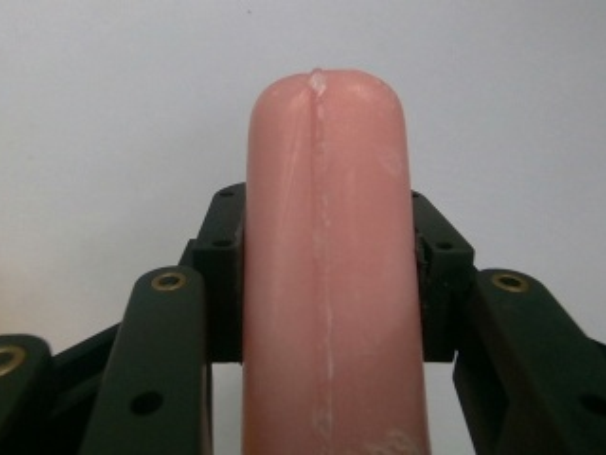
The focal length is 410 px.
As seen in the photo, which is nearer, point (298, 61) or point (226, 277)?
point (226, 277)

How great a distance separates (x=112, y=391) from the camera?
49 mm

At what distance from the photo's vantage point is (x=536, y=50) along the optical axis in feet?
0.911

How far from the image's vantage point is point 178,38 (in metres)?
0.263

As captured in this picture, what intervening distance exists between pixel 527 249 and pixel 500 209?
0.025 meters

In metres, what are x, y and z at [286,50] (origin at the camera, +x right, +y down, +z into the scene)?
(-0.011, -0.114, 0.265)

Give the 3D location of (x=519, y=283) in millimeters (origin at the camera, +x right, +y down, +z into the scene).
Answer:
(38, 10, 73)

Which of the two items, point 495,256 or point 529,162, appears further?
point 529,162

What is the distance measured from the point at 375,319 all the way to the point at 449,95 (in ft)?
0.755

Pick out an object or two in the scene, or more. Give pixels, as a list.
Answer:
- pink sausage toy (324, 275)

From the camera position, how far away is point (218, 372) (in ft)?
0.584

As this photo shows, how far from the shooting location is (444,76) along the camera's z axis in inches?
10.34

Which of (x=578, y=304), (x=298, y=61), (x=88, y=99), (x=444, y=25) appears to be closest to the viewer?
(x=578, y=304)

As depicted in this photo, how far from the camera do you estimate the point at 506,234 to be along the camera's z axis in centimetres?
21.8

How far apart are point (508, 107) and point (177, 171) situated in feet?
0.662

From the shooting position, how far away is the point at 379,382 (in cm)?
6.0

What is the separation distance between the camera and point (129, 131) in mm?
229

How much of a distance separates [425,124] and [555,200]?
0.083 m
